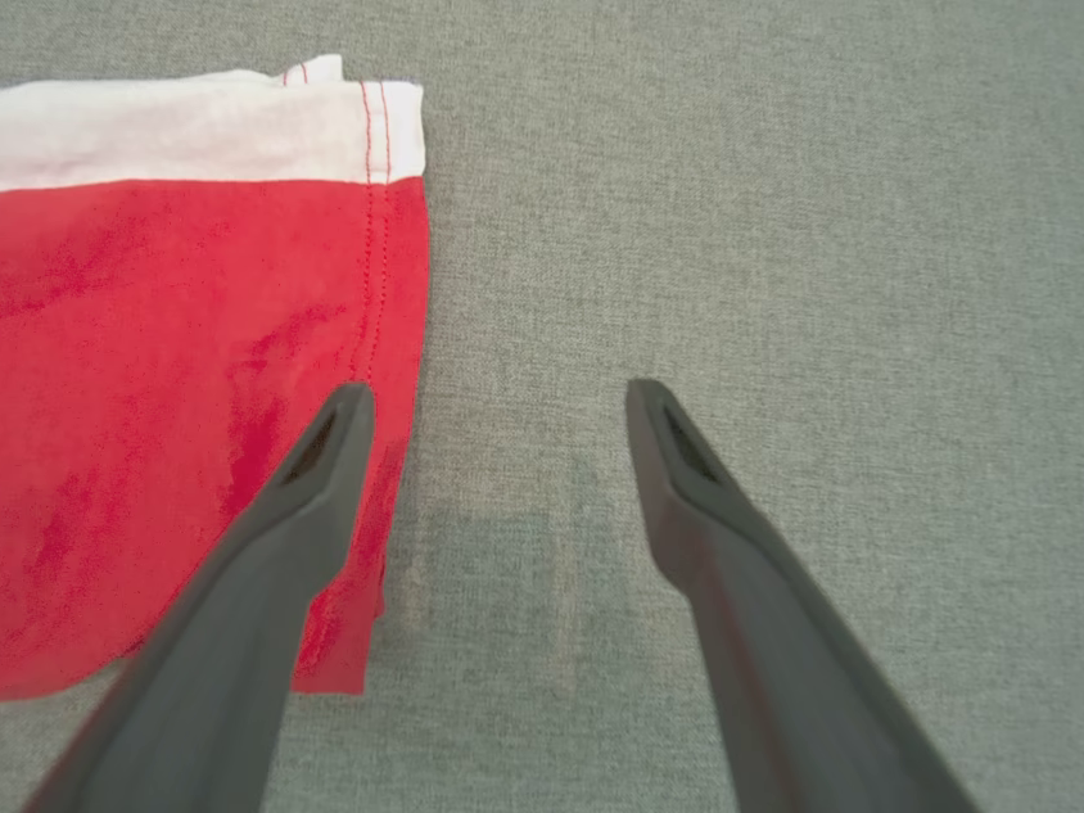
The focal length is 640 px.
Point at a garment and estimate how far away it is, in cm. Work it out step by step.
Pixel: (26, 297)
Edges: (32, 83), (44, 691)
Size in the image = sqrt((44 - 32)^2 + (691 - 83)^2) = 608 px
Physical size ≈ 15.7 cm
Distance = focal length * physical size / size in the image = 640 * 15.7 / 608 = 16.5 cm
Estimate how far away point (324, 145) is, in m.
0.181
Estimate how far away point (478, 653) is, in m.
0.167
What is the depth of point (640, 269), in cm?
19.6
